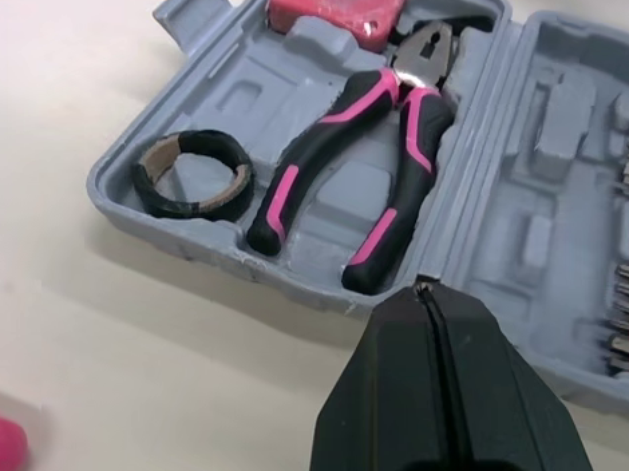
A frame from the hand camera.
Scanning the photo from top to bottom, do you reach the black tape before the pink bit strip?
Options: yes | no
Answer: yes
Dragging the black tape to the left in the image: toward the centre or away from the centre?
Options: toward the centre | away from the centre
Answer: away from the centre
If this photo were flipped vertically, which side would the black tape be on, left or right?
Options: left | right
Answer: left
To crop the pink bit strip out of the photo while keeping the black tape, which edge should you trim from: top or bottom?
Options: top | bottom
Answer: bottom
